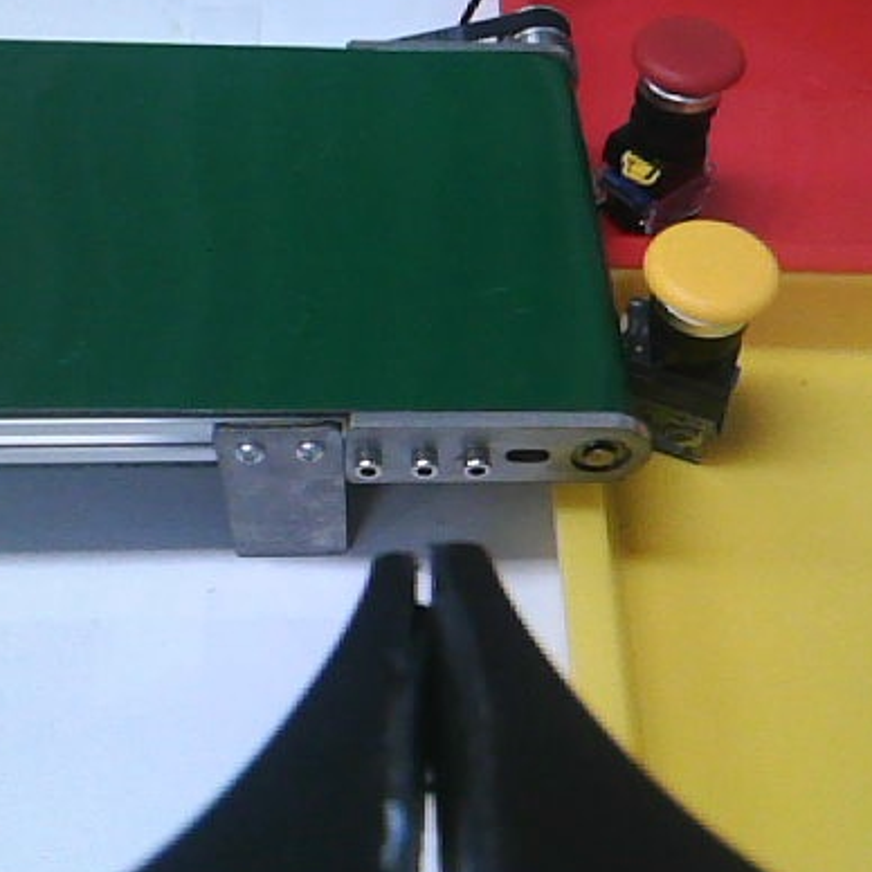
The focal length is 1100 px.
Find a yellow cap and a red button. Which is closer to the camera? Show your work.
Yellow cap: at (713, 275), depth ≈ 31.0 cm
Red button: at (688, 57), depth ≈ 37.0 cm
Comparison: 31.0 < 37.0
Closer to the camera: yellow cap
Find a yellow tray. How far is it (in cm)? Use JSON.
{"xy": [864, 630], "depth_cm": 32.8}
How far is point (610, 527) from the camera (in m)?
0.330
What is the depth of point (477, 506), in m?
0.352
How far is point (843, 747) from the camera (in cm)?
30.7
